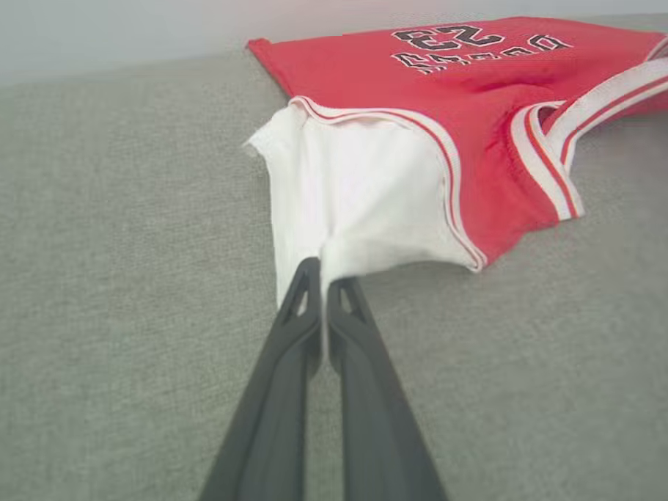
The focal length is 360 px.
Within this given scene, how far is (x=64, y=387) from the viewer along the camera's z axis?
153 mm

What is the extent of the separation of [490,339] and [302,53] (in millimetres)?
267

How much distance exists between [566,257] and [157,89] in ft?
1.020

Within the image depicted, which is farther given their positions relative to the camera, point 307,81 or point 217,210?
point 307,81

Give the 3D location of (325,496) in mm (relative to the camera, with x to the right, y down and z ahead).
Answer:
(-3, 93, 136)

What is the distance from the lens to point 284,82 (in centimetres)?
27.1

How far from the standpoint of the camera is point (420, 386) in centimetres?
15.6

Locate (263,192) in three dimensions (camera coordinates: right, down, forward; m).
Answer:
(-0.042, -0.034, 0.212)

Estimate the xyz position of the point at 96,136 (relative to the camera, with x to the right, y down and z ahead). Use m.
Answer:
(-0.164, -0.079, 0.244)

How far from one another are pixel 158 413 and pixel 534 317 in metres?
0.176

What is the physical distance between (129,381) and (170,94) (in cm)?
21.8

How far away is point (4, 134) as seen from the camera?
0.249 metres

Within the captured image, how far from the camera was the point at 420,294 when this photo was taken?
7.01 inches

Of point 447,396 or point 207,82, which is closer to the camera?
point 447,396

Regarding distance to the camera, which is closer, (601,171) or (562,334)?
(562,334)

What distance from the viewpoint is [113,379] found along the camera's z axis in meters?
0.155

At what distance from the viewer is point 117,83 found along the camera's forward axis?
0.942 ft

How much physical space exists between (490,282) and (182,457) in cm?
16.0

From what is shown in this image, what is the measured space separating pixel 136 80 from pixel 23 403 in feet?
0.823

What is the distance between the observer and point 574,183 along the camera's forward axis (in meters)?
0.221

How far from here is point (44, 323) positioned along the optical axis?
0.168m

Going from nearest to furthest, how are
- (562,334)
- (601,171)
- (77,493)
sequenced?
1. (77,493)
2. (562,334)
3. (601,171)

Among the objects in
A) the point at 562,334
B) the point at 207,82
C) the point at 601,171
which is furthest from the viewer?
the point at 207,82
